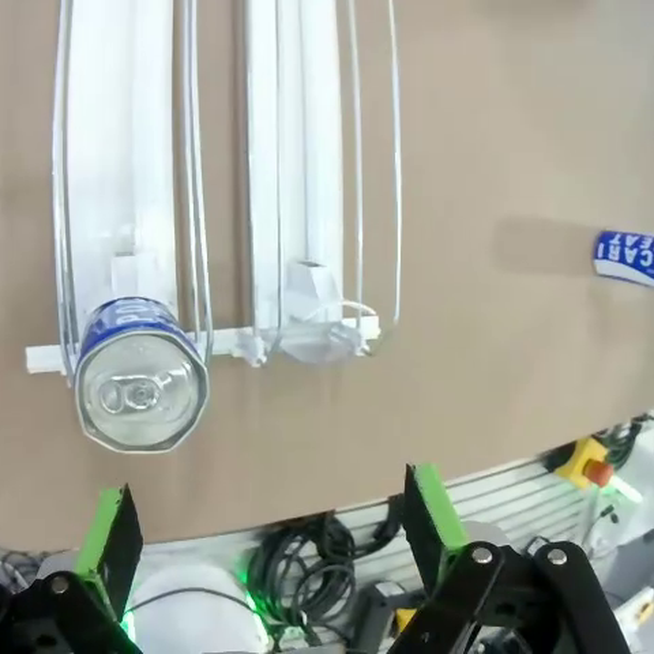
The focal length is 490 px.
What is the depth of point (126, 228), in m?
0.291
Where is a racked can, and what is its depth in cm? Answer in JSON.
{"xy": [141, 374], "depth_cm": 18.1}
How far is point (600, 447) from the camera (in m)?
0.636
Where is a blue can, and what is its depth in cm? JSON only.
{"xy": [646, 259], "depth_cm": 36.1}
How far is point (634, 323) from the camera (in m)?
0.469
